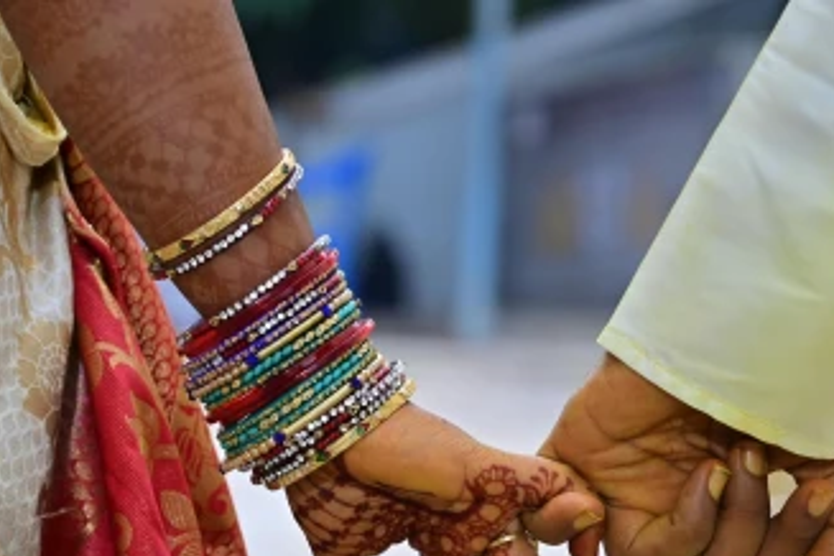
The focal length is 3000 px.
The red bangle at pixel (x=258, y=304) has a depth from the camera of 105.1 cm.
In this image, the depth of the gold bangle at pixel (x=225, y=215) is roughly 103.9 cm.
The distance from the camera to pixel (x=195, y=139) comes out to 103.1 cm.
